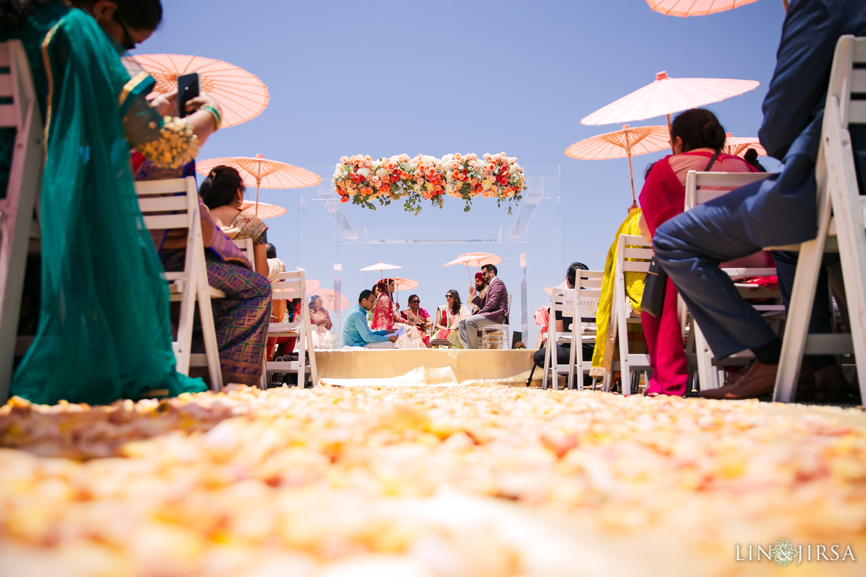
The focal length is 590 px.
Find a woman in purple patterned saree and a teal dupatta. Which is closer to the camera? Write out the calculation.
Woman in purple patterned saree: at (224, 277), depth ≈ 212.1 cm
Teal dupatta: at (94, 238), depth ≈ 136.6 cm
Compare the depths: 136.6 < 212.1
Closer: teal dupatta
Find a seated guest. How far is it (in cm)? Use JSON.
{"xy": [663, 207], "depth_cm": 206.0}
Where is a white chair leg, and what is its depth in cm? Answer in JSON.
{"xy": [804, 296], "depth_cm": 147.3}
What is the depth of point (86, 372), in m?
1.288
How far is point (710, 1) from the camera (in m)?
2.940
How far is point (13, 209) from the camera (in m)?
1.270
